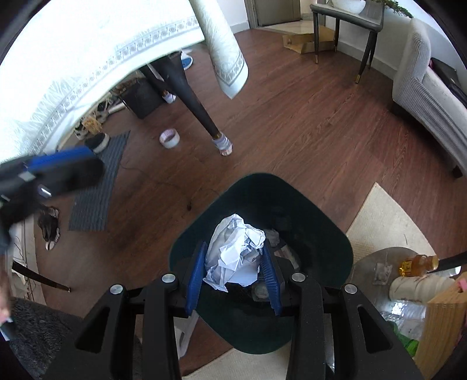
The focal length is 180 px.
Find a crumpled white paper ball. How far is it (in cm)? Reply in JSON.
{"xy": [233, 254], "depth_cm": 8.8}
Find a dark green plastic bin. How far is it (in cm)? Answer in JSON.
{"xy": [327, 234], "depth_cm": 24.3}
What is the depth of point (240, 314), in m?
0.290
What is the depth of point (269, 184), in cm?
28.0
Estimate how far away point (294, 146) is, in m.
0.595
